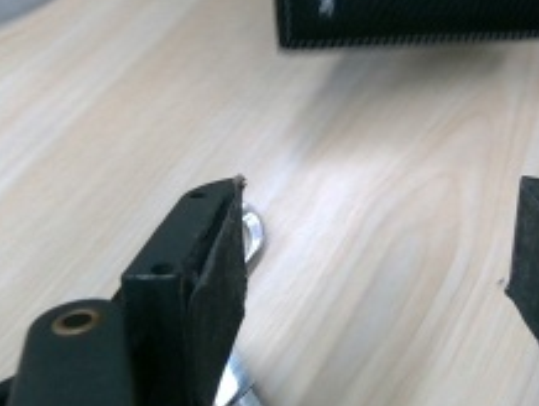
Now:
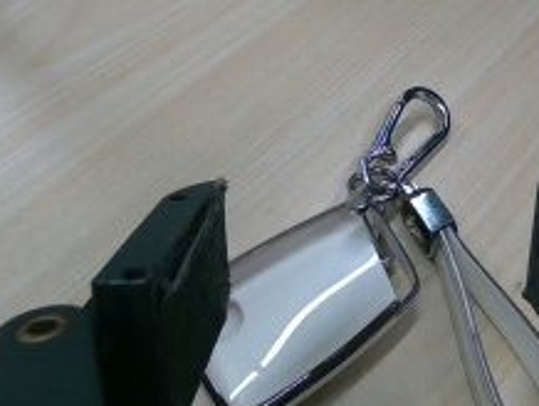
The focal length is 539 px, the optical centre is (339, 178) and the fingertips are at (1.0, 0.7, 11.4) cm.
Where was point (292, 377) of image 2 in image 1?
out of view
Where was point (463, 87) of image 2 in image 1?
[278, 182]
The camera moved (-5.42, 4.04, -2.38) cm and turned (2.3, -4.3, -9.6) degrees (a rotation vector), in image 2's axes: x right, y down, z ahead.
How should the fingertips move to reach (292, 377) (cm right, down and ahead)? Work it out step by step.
In image 1: out of view, so can't triangulate
Depth ≈ 13.6 cm
Right of the camera = (x - centre x) * depth / focal length = (292 - 339) * 13.6 / 539 = -1.2 cm
Down from the camera = (y - centre y) * depth / focal length = (377 - 178) * 13.6 / 539 = 5.0 cm
From the fingertips = (right, down, depth) - fingertips = (-1.2, 5.0, 13.6) - (1.0, 0.7, 11.4) = (-2.2, 4.3, 2.2) cm
Between the fingers? no
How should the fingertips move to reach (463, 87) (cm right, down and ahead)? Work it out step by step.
In image 1: (278, 182)
Lens distortion: small
Corrected for the turn = (278, 182) rotated by (-2.3, 4.3, 9.6) degrees = (317, 197)
Parallax in x = 317 - 463 = -146 px
Pixels from centre = 317 - 339 = -22 px
Depth = (focal length * move right - pixels from centre * move ahead) / parallax = (539 * (-5.42) - (-22) * (-2.38)) / (-146) = (-2921.38 - 52.36) / (-146) = -2973.74 / (-146) = 20.4 cm
Right of the camera = (x - centre x) * depth / focal length = (463 - 339) * 20.4 / 539 = 4.7 cm
Down from the camera = (y - centre y) * depth / focal length = (87 - 178) * 20.4 / 539 = -3.4 cm
From the fingertips = (right, down, depth) - fingertips = (4.7, -3.4, 20.4) - (1.0, 0.7, 11.4) = (3.7, -4.1, 9.0) cm
Between the fingers? no
